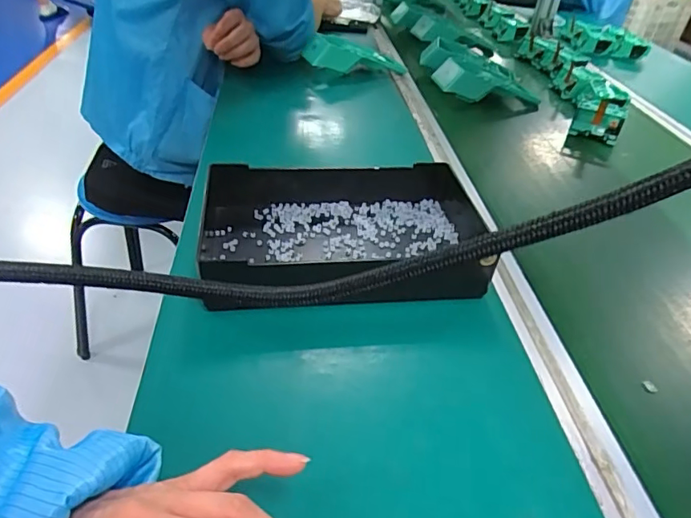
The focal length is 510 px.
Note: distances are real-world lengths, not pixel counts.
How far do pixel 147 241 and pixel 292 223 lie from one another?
3.311 ft

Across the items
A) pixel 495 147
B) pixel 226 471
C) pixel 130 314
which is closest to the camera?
pixel 226 471

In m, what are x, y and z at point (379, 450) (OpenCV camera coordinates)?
(0.023, 0.131, 0.347)

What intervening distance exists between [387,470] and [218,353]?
0.155 meters

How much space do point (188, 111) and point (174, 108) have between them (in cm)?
2.4

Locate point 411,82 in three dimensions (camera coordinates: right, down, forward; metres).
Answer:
(0.119, -0.317, 0.912)

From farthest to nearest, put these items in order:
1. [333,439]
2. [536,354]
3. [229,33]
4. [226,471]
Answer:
[229,33]
[536,354]
[333,439]
[226,471]

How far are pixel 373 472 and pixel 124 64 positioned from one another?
2.718 feet

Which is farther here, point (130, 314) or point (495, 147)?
point (130, 314)

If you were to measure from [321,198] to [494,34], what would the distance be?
96.9 cm

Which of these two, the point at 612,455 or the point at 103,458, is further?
the point at 612,455

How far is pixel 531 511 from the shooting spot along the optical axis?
314 mm

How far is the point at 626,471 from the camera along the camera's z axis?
1.132 ft

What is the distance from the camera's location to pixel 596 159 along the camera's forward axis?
0.751 m

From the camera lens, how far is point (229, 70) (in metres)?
0.853

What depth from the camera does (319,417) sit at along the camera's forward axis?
36.5 cm

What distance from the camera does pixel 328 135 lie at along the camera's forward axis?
32.72 inches

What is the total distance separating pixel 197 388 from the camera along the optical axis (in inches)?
14.90

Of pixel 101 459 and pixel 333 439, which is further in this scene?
pixel 333 439

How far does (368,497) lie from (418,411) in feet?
0.241

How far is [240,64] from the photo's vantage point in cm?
84.7

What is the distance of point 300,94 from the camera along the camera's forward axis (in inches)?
33.79

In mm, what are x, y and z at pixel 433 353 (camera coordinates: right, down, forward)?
(72, 77, 413)
